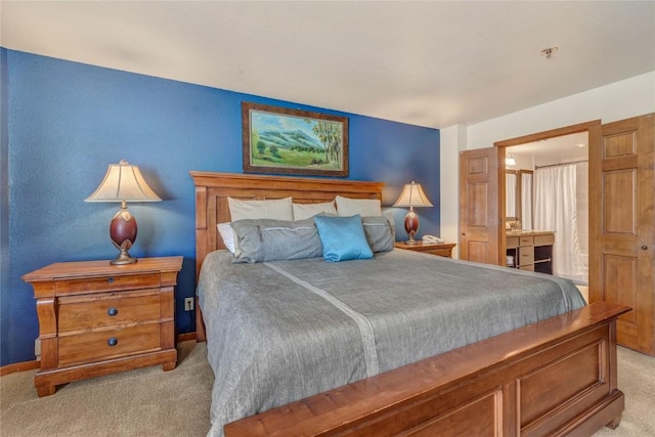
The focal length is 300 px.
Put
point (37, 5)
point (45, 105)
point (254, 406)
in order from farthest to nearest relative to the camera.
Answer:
point (45, 105) > point (37, 5) > point (254, 406)

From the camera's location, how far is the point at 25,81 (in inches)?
87.5

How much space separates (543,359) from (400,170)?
9.78 ft

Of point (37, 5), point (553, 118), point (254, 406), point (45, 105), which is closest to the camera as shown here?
point (254, 406)

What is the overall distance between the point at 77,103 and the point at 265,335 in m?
2.64

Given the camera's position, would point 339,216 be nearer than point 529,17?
No

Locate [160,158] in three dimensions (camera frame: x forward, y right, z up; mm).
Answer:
(2648, -1501, 542)

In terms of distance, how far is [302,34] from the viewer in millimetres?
2008

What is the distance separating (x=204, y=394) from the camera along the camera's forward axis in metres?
1.85

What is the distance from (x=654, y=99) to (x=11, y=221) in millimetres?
5297

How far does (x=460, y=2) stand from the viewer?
1.71 m

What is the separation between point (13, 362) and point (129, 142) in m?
1.85

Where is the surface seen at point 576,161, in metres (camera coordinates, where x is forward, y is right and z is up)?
(5.20, 4.39, 1.01)

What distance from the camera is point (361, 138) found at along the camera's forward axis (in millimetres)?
3680

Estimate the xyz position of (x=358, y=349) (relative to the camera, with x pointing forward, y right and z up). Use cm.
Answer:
(102, 11, -45)

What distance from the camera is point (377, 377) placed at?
3.36ft

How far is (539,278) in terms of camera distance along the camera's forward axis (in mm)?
1643

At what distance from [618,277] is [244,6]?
367cm

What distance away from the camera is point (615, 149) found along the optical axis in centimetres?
264

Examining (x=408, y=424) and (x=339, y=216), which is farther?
(x=339, y=216)

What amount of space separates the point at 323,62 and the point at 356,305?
200 centimetres

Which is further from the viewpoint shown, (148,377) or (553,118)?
(553,118)

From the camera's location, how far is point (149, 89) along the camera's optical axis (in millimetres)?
2604
